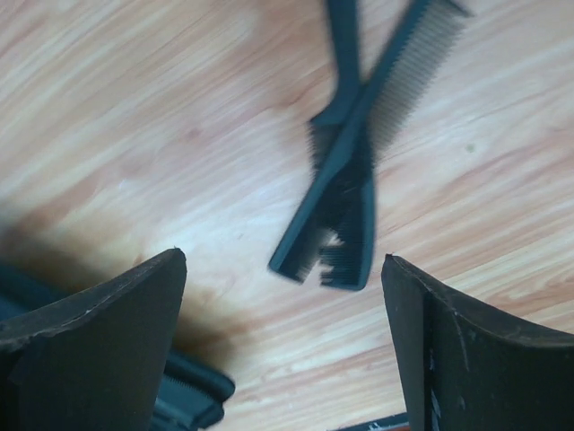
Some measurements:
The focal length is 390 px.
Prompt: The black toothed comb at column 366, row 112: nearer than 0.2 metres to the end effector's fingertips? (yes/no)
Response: Yes.

